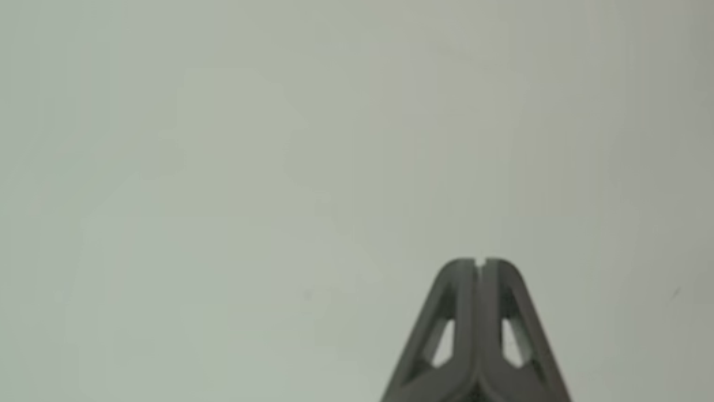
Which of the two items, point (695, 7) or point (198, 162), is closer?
point (695, 7)

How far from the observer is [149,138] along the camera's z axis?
0.70m

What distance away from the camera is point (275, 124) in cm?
67.9

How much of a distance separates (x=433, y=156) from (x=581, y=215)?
16.8 cm

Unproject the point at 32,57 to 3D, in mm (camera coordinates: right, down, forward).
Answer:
(-299, -133, 686)

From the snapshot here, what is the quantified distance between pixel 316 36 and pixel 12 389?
21.62 inches

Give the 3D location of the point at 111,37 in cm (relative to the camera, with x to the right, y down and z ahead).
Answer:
(-22.3, -15.0, 66.9)

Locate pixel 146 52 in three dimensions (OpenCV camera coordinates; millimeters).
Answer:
(-193, -138, 670)

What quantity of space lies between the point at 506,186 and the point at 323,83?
8.12 inches

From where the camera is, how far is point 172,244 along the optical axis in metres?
0.74

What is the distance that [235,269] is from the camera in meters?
0.74

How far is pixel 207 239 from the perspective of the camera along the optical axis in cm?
73.4

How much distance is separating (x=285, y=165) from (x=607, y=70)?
0.33m

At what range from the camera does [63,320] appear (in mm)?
790

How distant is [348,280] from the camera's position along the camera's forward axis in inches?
28.77

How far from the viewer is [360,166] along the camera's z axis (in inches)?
26.90

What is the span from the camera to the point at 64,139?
71.2 centimetres

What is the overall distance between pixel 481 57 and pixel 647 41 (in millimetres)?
161

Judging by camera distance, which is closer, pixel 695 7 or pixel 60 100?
pixel 695 7

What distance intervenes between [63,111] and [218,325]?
266mm
